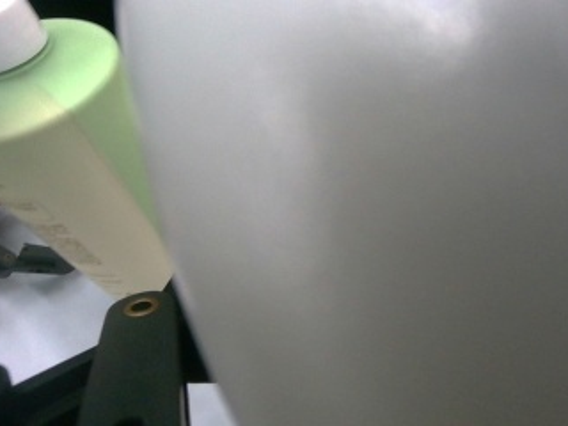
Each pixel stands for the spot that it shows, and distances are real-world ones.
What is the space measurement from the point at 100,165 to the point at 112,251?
0.181 ft

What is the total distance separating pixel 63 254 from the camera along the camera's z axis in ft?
0.687

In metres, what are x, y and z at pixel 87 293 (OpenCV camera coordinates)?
(-0.149, 0.062, 0.304)

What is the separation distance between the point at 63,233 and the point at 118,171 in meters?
0.043

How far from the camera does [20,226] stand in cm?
34.9

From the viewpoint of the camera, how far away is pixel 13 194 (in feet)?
0.548

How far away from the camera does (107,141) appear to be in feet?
0.543

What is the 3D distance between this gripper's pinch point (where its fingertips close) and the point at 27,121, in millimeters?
124

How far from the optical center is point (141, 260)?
8.69 inches

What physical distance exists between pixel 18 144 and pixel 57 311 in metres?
0.191

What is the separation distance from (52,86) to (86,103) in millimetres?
17

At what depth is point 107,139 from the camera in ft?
0.542

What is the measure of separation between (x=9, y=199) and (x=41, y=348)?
16.1cm

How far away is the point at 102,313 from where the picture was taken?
294mm

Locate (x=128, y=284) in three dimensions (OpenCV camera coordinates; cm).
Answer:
(-9.1, 4.3, 23.5)

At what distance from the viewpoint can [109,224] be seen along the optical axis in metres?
0.191

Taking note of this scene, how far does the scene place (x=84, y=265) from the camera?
216mm

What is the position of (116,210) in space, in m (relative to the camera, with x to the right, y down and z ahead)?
(-0.079, -0.001, 0.188)

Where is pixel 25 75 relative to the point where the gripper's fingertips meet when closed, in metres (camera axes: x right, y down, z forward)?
(-0.119, -0.061, 0.049)
